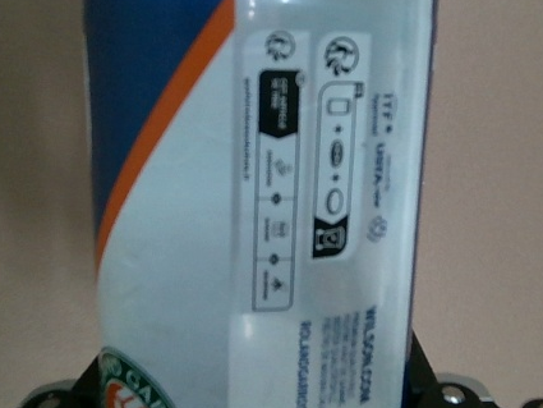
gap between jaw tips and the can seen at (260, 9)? 11.6 centimetres.
